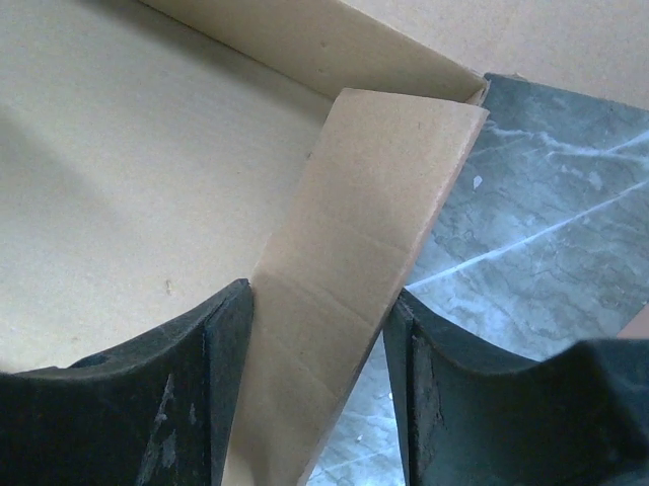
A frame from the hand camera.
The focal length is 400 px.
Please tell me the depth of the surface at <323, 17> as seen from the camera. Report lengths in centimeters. 11.1 centimeters
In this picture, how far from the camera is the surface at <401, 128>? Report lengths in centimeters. 11.8 centimeters
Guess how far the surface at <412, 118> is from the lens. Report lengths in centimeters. 11.6 centimeters
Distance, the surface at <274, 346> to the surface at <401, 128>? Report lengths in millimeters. 83 millimeters
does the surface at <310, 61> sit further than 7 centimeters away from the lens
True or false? True
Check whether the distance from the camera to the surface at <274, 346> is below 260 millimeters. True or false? True
